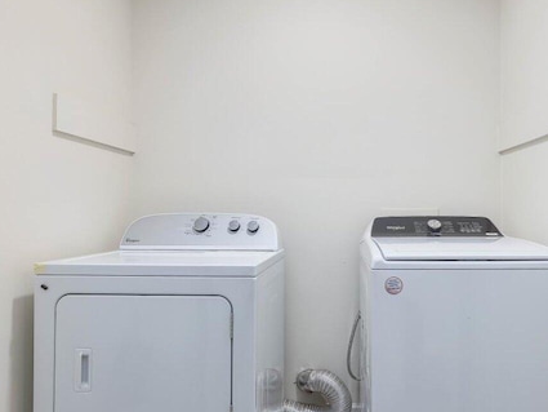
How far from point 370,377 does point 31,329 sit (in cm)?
106

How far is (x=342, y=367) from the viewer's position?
205 cm

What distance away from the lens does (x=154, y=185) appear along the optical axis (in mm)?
2222

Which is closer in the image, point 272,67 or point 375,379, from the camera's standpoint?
point 375,379

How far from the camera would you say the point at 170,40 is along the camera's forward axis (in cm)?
225

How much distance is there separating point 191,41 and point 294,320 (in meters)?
1.41

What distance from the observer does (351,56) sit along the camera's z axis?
214 cm

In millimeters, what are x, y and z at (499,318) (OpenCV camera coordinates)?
(655, 326, 1206)

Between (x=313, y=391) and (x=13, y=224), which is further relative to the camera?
(x=313, y=391)

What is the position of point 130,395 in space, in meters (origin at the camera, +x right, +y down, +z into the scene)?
(-0.40, 0.54, 1.29)

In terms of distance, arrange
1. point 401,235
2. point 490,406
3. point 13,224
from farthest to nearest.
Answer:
point 401,235 > point 13,224 > point 490,406

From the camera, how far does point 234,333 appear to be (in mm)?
1270

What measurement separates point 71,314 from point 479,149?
180 cm

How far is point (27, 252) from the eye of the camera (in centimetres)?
146

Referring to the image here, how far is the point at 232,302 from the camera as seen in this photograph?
1.28 m

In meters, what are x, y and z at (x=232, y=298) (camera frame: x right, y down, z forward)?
(-0.11, 0.27, 1.28)

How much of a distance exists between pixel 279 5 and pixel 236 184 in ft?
2.83

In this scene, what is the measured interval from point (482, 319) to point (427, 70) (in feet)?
4.31

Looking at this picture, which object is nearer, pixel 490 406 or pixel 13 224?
pixel 490 406

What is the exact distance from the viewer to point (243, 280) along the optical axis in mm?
1280

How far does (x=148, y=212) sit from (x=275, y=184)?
617mm

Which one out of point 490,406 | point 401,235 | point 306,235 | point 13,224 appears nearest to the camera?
point 490,406

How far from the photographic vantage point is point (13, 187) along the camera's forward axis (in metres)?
1.41
